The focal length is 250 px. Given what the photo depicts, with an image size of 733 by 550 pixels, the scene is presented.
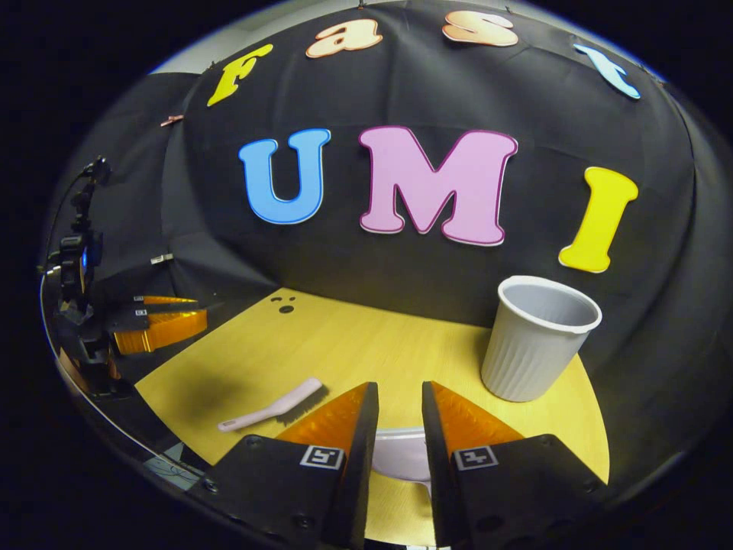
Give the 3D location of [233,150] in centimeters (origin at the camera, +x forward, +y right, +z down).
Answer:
(46.8, -34.8, -35.0)

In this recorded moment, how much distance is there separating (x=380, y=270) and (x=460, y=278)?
0.19 meters

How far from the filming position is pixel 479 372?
44.7cm

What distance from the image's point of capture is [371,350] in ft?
1.80

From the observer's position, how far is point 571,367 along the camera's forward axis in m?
0.40

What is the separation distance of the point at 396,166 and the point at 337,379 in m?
0.50

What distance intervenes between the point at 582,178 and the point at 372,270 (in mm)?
524

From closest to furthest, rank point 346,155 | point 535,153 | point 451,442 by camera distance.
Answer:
point 451,442 → point 535,153 → point 346,155

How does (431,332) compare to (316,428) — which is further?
(431,332)

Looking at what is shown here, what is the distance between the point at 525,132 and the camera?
0.29 meters

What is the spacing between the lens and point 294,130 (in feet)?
1.42

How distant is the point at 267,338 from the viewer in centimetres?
58.6

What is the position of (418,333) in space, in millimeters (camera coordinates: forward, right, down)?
(595, 129, 169)

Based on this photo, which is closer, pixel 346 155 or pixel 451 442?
pixel 451 442

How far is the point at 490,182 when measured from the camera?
37.4cm

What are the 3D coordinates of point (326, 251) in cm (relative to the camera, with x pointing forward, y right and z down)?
(59.4, -10.0, -6.5)

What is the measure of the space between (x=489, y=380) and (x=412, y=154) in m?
0.51

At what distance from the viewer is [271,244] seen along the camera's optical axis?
2.076ft

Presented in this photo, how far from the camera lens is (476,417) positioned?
8.9 cm

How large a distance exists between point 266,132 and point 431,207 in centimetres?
42.7

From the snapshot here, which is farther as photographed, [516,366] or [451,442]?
[516,366]

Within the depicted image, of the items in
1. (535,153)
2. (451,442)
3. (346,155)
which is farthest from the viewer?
(346,155)

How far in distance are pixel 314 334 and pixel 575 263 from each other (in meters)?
0.65
